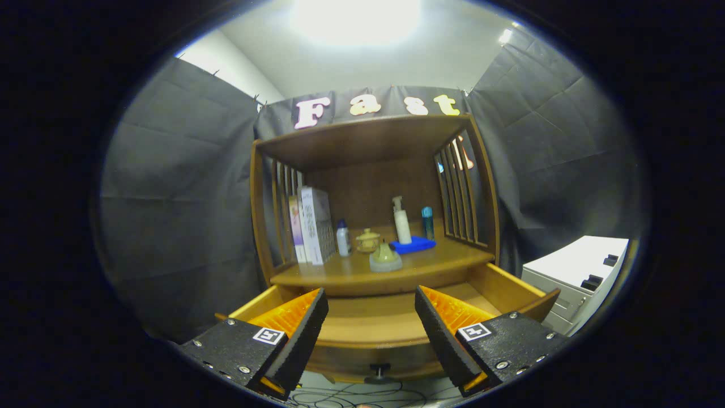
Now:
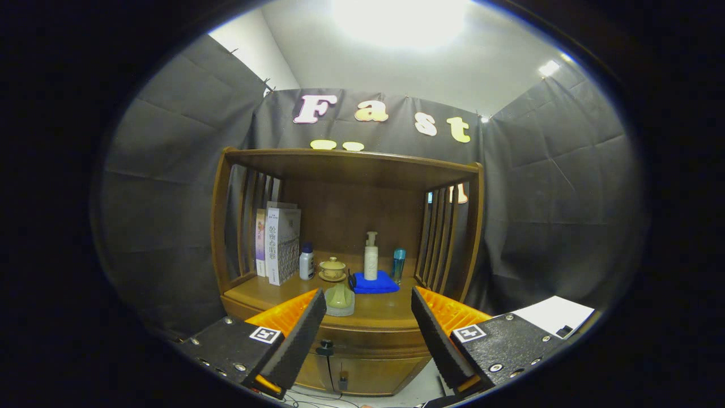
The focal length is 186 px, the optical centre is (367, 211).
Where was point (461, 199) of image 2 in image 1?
[469, 164]
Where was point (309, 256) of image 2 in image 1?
[345, 231]
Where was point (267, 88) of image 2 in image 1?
[259, 104]
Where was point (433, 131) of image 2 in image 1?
[424, 111]
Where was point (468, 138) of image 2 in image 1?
[457, 111]
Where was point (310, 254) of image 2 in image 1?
[345, 229]
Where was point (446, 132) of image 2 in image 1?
[436, 110]
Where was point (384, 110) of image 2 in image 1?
[375, 101]
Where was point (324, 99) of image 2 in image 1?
[317, 102]
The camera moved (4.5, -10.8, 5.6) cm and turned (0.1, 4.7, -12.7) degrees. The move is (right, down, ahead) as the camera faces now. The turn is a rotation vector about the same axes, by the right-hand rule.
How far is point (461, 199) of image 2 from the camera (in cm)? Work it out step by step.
In image 1: (469, 164)
Lens distortion: too large to triangulate
Depth by eye ≈ 103.0 cm
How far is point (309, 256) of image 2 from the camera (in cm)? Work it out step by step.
In image 1: (345, 231)
Lens distortion: too large to triangulate
Depth by eye ≈ 52.0 cm
